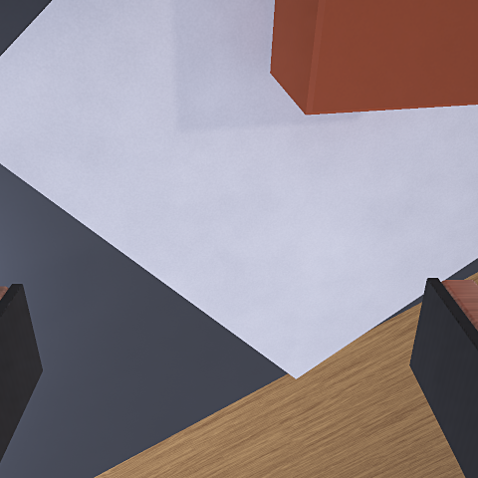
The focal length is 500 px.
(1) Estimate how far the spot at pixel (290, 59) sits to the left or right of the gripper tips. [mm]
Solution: 19 millimetres right
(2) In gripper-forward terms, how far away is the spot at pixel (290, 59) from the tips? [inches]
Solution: 2.6 inches
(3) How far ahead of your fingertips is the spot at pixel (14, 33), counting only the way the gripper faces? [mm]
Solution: 71 millimetres
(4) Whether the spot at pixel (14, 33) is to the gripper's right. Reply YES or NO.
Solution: NO
